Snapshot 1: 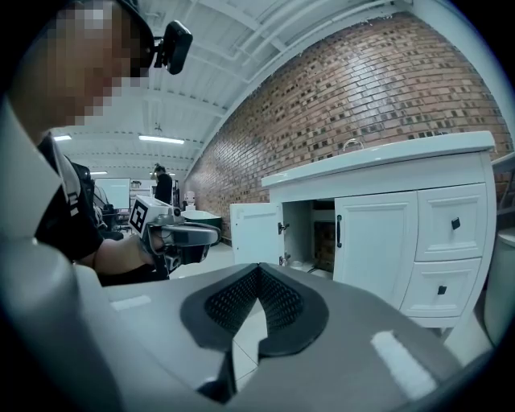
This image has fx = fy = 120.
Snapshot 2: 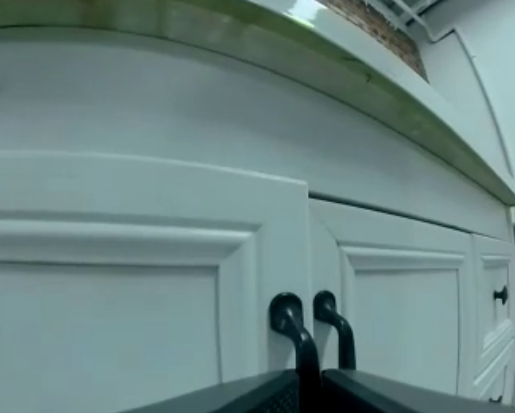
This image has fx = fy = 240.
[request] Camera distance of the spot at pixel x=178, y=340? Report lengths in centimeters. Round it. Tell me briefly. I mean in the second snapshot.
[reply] Maybe 11 cm.
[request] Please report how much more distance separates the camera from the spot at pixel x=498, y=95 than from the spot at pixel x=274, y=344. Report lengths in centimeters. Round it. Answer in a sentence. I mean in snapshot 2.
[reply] That's about 86 cm.
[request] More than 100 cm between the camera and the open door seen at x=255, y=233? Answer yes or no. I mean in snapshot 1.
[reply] no
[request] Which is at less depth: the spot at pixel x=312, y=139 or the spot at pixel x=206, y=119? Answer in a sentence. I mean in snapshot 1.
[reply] The spot at pixel x=312, y=139 is closer to the camera.
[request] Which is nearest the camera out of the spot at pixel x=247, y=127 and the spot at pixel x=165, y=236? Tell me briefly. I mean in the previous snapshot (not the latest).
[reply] The spot at pixel x=165, y=236, by the look of it.
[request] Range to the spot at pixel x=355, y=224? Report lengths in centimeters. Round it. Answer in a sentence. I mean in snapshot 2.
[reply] The depth is 16 cm.
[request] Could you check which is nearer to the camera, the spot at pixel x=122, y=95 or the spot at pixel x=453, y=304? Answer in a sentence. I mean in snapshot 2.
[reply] The spot at pixel x=122, y=95 is closer to the camera.
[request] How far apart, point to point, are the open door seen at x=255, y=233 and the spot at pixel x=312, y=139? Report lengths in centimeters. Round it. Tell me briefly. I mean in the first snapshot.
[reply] roughly 89 cm
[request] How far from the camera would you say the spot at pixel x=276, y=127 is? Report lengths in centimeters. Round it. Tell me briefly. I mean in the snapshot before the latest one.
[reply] 118 cm from the camera.
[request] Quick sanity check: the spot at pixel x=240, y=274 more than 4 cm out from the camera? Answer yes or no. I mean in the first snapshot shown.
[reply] yes
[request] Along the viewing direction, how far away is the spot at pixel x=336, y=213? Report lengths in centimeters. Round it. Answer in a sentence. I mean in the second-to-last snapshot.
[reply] That's 41 cm.
